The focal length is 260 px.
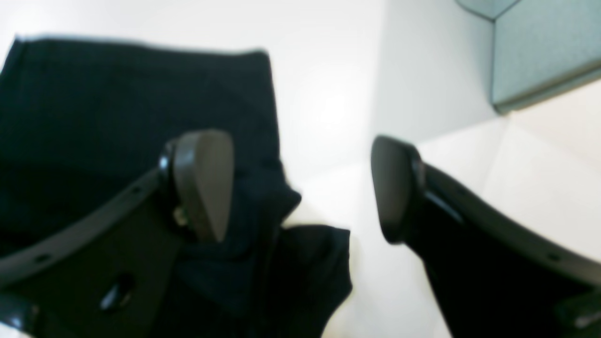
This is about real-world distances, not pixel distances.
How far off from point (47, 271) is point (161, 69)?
0.181 m

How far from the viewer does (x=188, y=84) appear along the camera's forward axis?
193 mm

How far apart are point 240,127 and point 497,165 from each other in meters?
0.250

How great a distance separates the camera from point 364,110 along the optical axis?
0.739 feet

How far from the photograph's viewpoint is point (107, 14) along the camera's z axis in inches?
7.26

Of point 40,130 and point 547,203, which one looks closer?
point 40,130

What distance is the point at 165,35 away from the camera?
0.631 feet

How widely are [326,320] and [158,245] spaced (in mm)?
158

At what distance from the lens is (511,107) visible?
0.828ft

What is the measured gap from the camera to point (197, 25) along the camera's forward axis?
20.0 cm

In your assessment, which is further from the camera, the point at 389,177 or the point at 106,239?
the point at 389,177

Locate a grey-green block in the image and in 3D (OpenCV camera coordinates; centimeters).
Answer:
[540,51], at (21.1, -10.4, 22.4)

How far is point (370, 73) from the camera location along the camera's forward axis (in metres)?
0.232

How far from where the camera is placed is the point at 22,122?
0.163 metres

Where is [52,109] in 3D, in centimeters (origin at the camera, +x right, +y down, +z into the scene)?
(-16.5, -4.0, 16.9)

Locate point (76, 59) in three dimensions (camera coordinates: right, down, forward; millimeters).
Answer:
(-156, -76, 176)

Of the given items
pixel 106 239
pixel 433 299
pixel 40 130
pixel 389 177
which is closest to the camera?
pixel 106 239

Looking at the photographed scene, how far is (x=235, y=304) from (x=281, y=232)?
0.056 m
